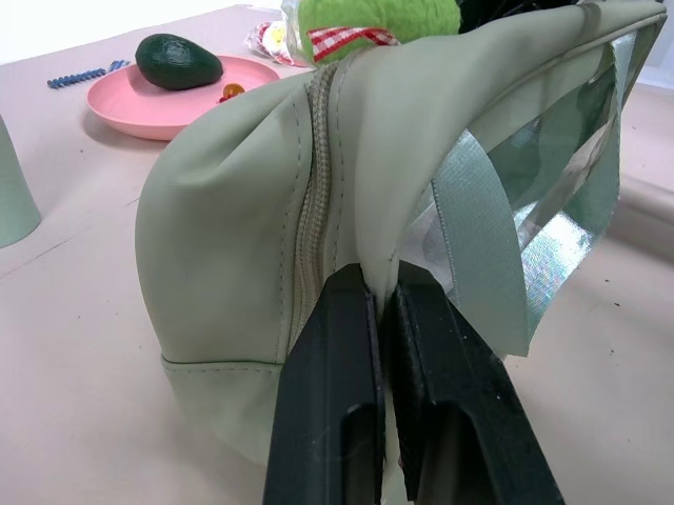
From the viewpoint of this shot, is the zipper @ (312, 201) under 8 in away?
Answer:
yes
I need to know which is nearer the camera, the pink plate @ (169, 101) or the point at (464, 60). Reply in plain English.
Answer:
Of the pink plate @ (169, 101) and the point at (464, 60), the lower depth value goes to the point at (464, 60).
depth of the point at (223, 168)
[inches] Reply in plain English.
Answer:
In camera coordinates, the point at (223, 168) has a depth of 4.0 in.
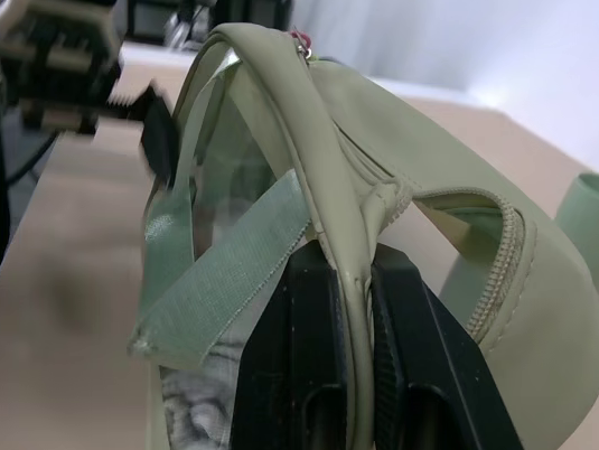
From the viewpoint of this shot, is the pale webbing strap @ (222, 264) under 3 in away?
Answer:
no
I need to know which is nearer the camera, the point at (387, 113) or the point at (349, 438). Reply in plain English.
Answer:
Of the point at (387, 113) and the point at (349, 438), the lower depth value goes to the point at (349, 438).
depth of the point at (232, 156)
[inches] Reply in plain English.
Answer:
In camera coordinates, the point at (232, 156) has a depth of 7.7 in.
